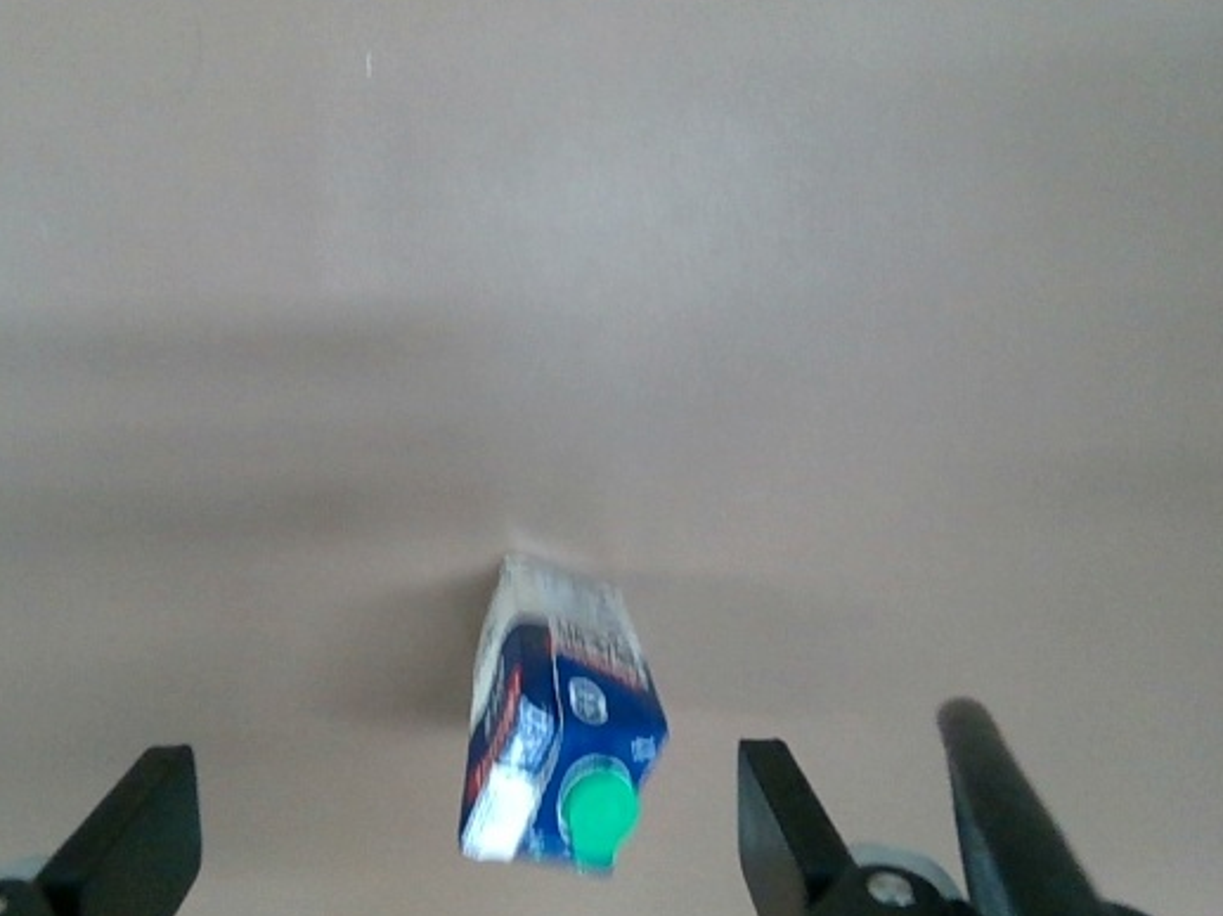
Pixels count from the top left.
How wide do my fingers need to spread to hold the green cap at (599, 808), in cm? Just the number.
3.0
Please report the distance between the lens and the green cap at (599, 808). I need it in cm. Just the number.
36.7
